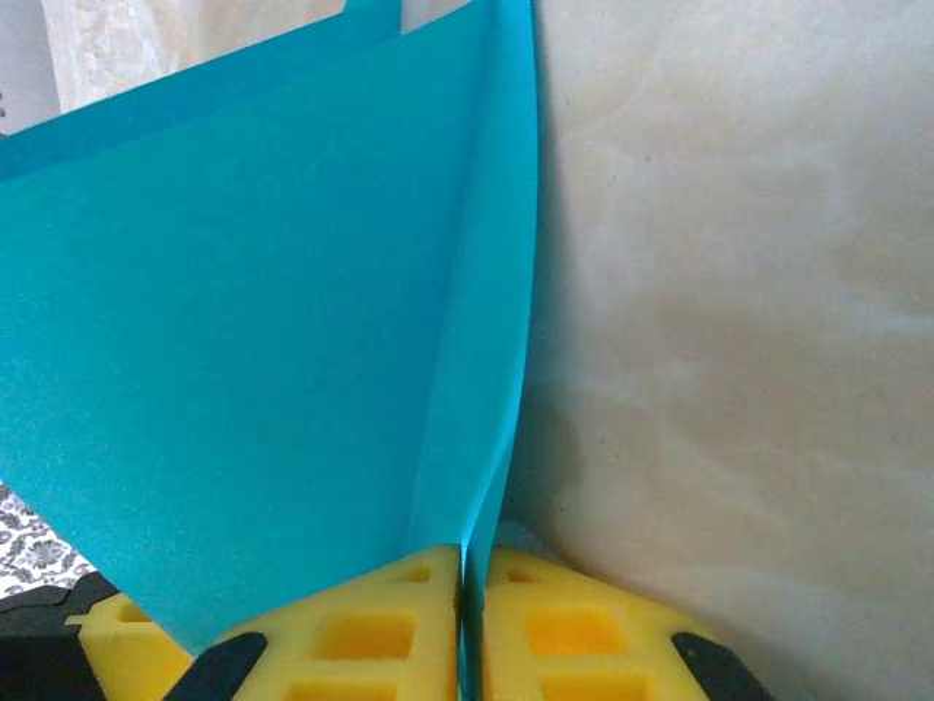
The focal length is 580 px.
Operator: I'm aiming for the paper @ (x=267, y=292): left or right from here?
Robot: Left
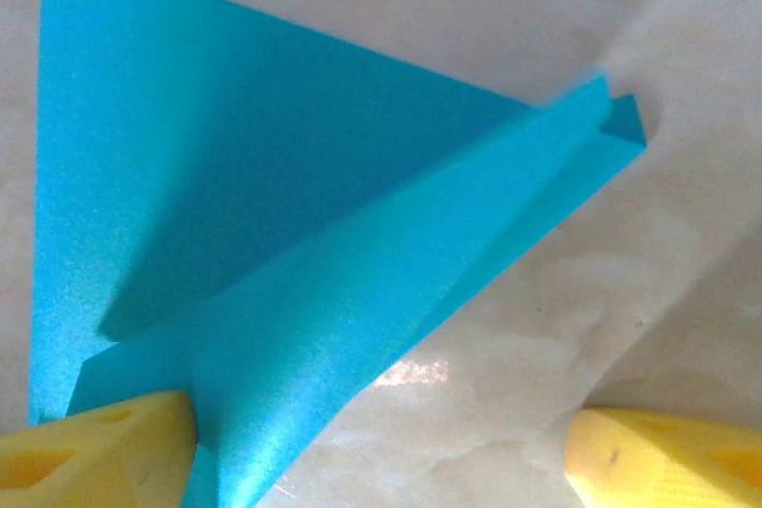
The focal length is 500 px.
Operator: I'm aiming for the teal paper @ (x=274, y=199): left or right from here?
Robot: Left
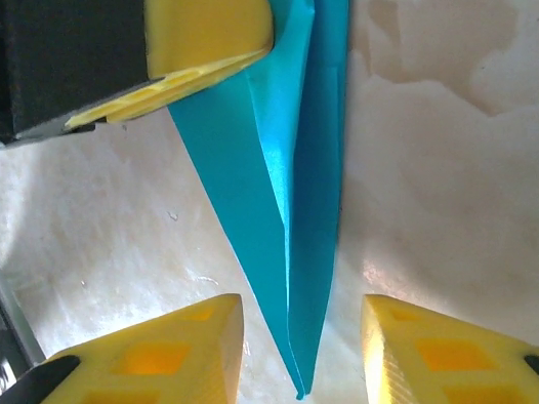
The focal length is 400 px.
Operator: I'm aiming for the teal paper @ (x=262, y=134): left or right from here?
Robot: Left
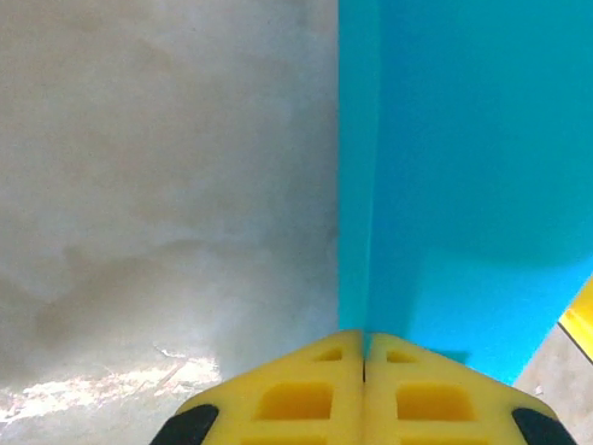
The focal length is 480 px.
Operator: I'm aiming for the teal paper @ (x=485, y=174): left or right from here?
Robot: Right
